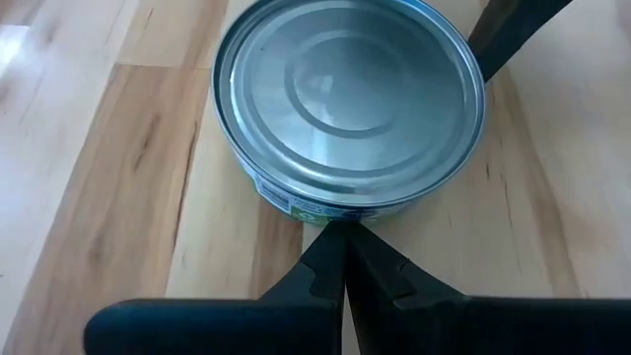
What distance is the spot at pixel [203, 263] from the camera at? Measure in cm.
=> The estimated depth of the spot at pixel [203, 263] from the camera is 10.7 cm.
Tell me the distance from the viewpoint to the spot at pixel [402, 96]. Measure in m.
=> In this image, the depth of the spot at pixel [402, 96] is roughly 0.096 m.
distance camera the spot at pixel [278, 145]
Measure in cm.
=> In this image, the depth of the spot at pixel [278, 145] is roughly 9.0 cm.
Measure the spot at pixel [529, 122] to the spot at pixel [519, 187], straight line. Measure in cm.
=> A straight line from the spot at pixel [529, 122] to the spot at pixel [519, 187] would be 3.5 cm long.
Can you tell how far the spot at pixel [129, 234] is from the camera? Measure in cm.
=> The camera is separated from the spot at pixel [129, 234] by 10.9 cm.
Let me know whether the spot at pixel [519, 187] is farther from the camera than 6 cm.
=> Yes.
